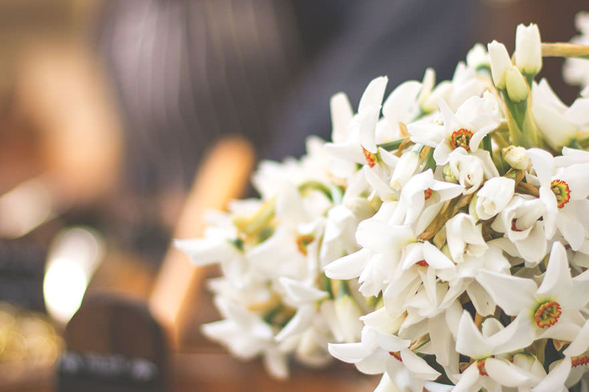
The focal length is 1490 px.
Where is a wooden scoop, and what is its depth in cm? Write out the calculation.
Location: (190, 223)
Endpoints: (170, 345), (234, 139)
Apparent size = sqrt((234 - 170)^2 + (345 - 139)^2) = 216 px
Physical size ≈ 20.1 cm
Depth = focal length * physical size / apparent size = 1490 * 20.1 / 216 = 138.7 cm
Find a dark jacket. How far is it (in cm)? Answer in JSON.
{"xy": [286, 75], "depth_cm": 170.9}
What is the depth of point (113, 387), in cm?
109.8
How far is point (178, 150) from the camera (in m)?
1.79
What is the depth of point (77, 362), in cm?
111.2
